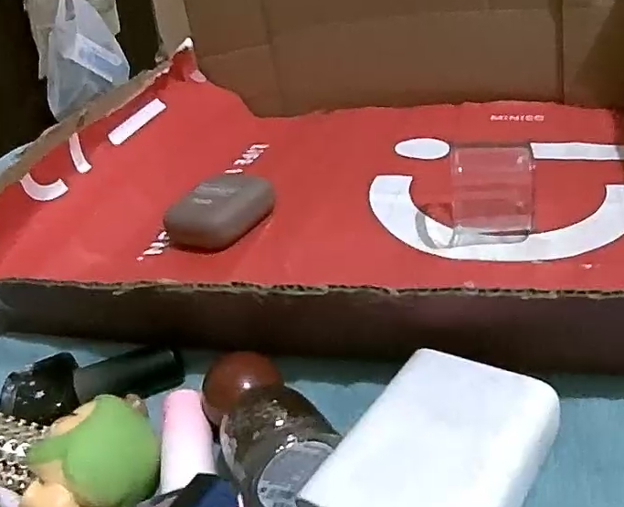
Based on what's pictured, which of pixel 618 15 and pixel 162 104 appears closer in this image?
pixel 618 15

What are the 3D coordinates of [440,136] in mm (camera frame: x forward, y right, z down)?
(336, 77, -73)

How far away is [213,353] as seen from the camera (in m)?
0.205

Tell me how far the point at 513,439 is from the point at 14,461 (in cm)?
15.2

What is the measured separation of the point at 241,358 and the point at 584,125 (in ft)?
0.868

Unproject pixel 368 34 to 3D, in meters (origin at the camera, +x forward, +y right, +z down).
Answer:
(0.374, 0.033, -0.155)

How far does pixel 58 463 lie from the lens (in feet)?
0.447

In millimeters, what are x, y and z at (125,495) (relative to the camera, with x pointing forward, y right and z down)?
(138, -55, 63)

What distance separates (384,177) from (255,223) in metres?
0.073

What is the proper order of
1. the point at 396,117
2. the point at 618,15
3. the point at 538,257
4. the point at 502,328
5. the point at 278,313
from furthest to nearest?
the point at 396,117 → the point at 618,15 → the point at 538,257 → the point at 278,313 → the point at 502,328

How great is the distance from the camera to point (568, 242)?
0.213 metres

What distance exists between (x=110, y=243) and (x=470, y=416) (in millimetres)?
235

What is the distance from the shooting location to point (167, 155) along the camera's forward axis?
0.368 m

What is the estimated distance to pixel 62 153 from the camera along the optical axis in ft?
1.041

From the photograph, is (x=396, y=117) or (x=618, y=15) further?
(x=396, y=117)

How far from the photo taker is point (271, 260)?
9.75 inches

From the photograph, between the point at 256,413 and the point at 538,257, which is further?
the point at 538,257

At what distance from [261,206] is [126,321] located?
0.314ft

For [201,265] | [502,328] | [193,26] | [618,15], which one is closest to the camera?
[502,328]

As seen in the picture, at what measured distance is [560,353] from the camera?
0.149 metres

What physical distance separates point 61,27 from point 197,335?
1.233 m

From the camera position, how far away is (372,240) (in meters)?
0.244

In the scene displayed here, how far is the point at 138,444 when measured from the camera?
0.146 metres
